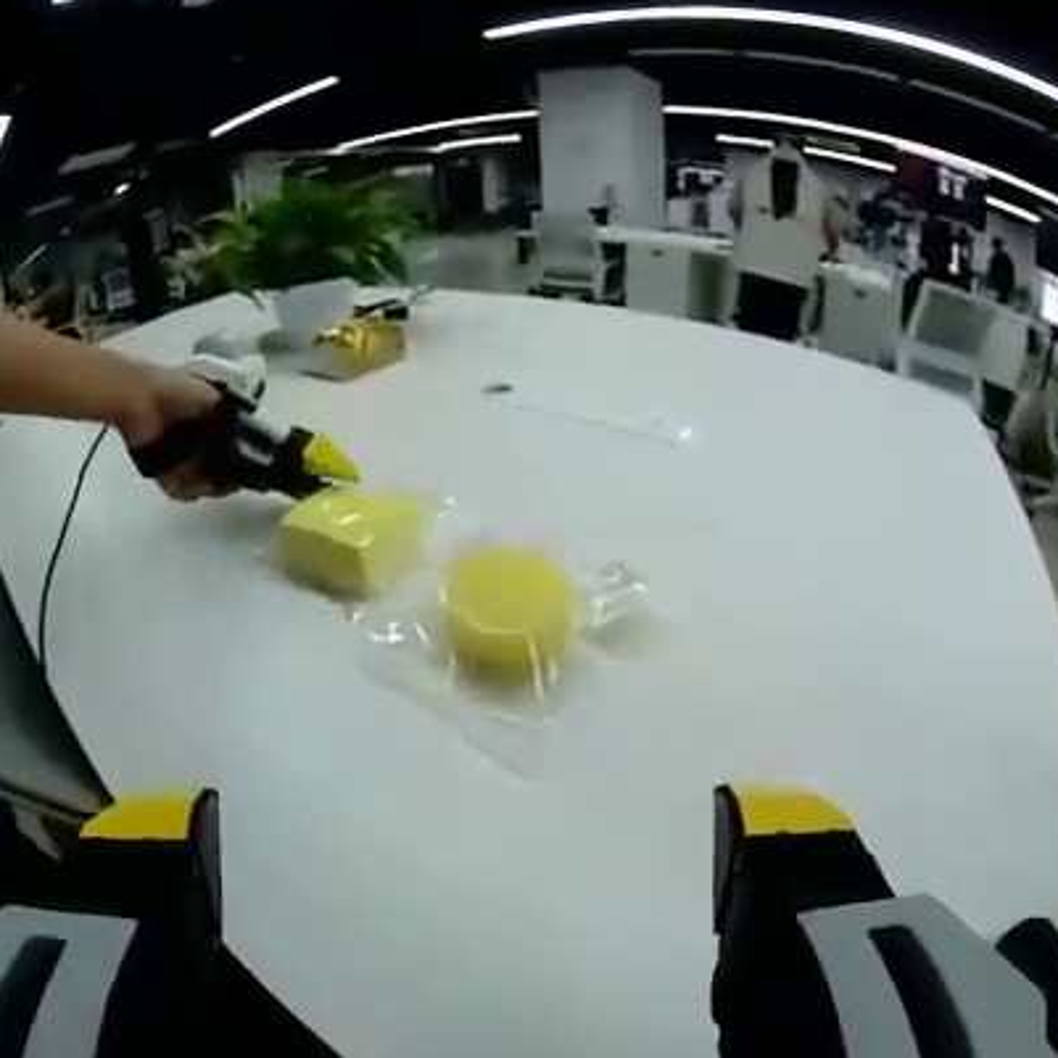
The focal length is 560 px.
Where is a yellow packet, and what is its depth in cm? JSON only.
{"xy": [362, 341], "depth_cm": 76.5}
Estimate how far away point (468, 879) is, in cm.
21.5
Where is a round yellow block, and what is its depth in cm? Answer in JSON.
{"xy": [513, 600], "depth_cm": 31.3}
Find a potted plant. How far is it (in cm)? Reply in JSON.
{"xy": [307, 230], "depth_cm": 77.6}
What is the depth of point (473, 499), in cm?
47.2
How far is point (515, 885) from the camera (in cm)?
21.1
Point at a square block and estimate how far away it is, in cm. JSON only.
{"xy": [354, 539], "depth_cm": 36.5}
